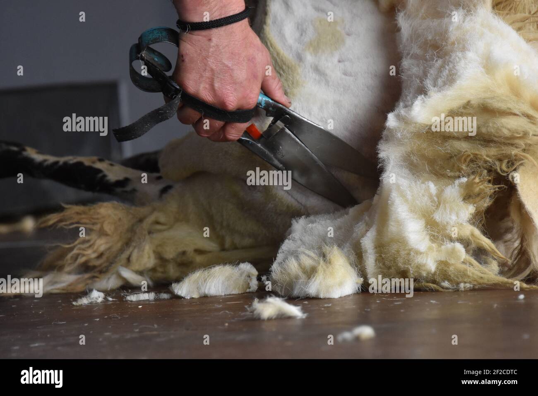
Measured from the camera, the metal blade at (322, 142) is 88.0 cm away.
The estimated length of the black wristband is 7.6 cm.
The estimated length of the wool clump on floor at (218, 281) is 9.3 cm.
